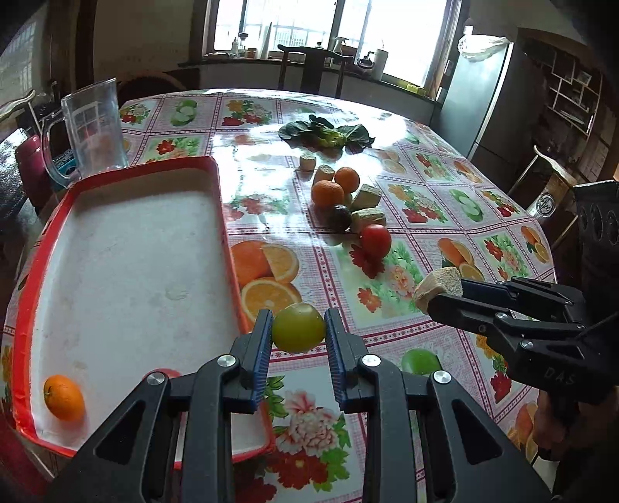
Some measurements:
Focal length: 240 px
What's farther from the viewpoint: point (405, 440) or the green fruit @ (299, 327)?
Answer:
the green fruit @ (299, 327)
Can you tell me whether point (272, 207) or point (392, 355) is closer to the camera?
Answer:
point (392, 355)
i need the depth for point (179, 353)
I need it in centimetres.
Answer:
about 14.1 cm
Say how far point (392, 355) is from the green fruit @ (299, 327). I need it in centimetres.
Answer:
about 10.4 cm
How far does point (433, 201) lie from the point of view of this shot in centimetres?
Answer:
about 34.1 cm
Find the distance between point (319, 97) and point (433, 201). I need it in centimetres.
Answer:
about 36.5 cm
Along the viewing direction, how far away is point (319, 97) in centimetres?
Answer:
about 48.2 cm
